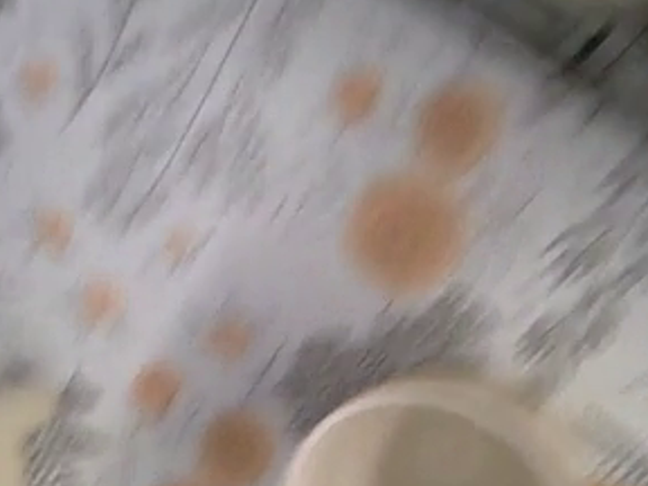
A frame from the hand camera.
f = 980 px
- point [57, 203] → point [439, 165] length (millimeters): 154
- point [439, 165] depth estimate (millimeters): 354
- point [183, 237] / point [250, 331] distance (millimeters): 45
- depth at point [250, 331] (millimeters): 372
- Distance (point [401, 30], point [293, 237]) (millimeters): 85
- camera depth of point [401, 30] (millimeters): 357
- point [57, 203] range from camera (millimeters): 391
